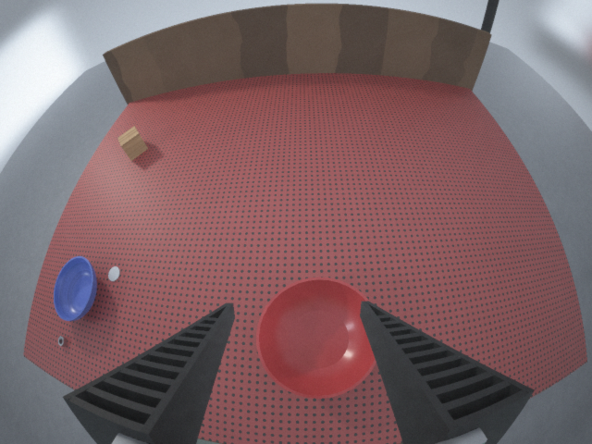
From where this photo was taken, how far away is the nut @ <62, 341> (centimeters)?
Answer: 24.3 cm
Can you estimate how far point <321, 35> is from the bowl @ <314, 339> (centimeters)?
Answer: 60.8 cm
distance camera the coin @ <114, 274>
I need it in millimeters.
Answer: 311 mm
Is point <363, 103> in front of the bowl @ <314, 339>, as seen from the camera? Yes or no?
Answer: No
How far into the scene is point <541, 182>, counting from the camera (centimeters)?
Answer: 114.8 cm
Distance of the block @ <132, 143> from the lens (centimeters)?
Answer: 42.3 cm
